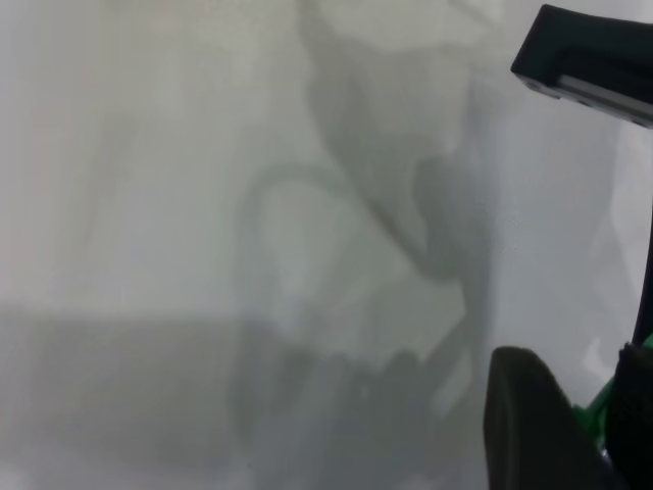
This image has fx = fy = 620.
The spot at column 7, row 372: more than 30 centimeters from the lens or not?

no

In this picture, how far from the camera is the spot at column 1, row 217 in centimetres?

It's 16.6 centimeters away.

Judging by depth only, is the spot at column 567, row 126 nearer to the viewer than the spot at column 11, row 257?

no

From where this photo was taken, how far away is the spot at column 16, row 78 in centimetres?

Depth: 17.5 centimeters.

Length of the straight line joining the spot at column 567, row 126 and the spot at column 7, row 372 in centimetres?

My estimate is 21.6 centimeters.

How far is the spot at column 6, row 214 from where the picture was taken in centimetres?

Close to 16.7 centimeters.

